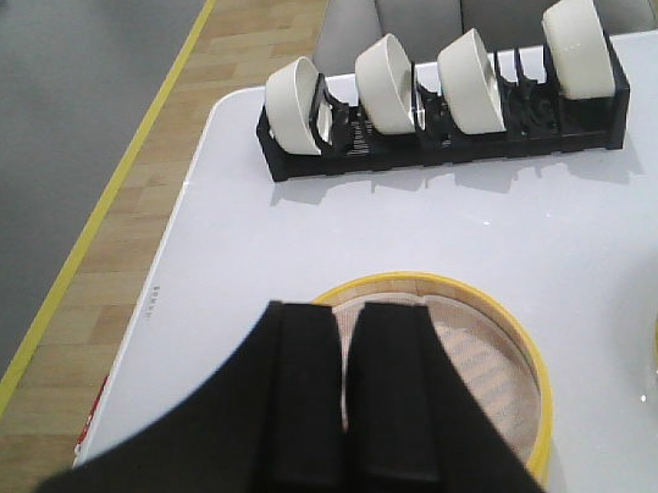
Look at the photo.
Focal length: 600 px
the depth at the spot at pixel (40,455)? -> 1476 millimetres.
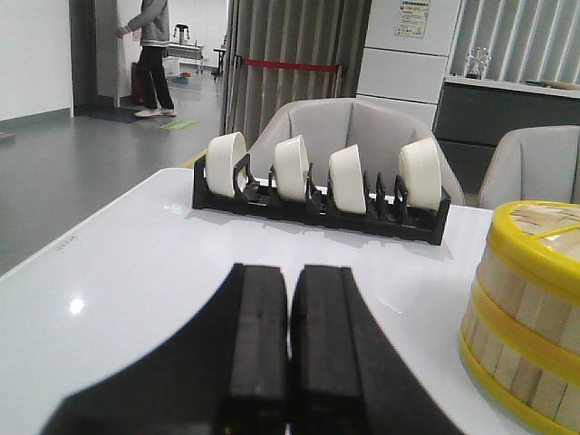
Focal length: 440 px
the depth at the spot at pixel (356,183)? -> 675 millimetres.
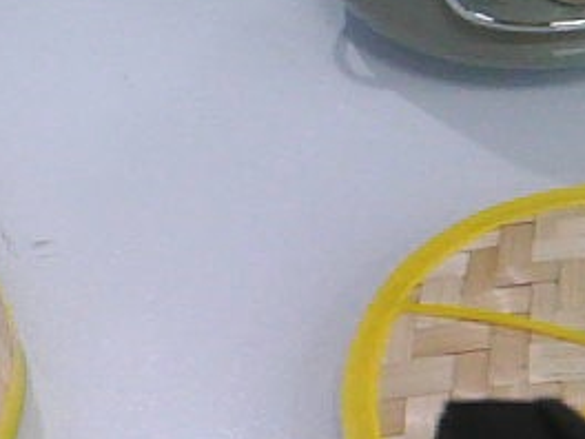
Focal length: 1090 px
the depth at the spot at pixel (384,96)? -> 588 millimetres.
